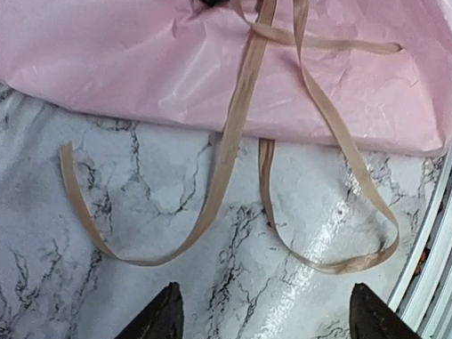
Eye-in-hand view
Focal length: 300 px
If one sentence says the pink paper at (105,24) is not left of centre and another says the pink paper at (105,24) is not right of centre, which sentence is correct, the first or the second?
The second.
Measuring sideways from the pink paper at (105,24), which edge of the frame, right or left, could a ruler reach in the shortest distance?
Left.
